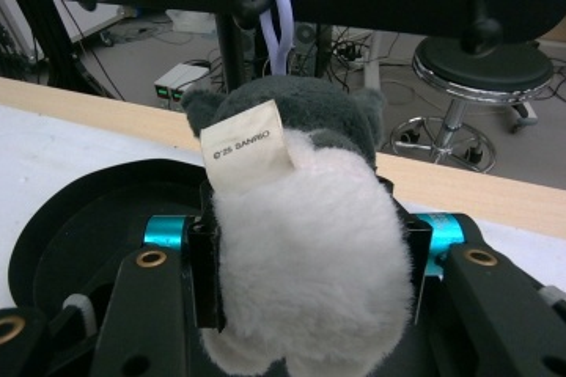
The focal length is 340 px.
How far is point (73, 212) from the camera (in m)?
0.292
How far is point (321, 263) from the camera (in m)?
0.069
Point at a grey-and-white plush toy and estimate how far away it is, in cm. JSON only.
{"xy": [315, 270], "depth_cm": 6.9}
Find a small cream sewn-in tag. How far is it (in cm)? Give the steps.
Position in the image: (244, 151)
Endpoints: (205, 164), (282, 137)
Apparent span = √((282 − 205)² + (164 − 137)²) = 82 px
Actual span ≈ 2.1 cm
Distance = focal length × actual span ÷ apparent span = 340 × 2.1 ÷ 82 = 8.7 cm
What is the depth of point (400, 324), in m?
0.071
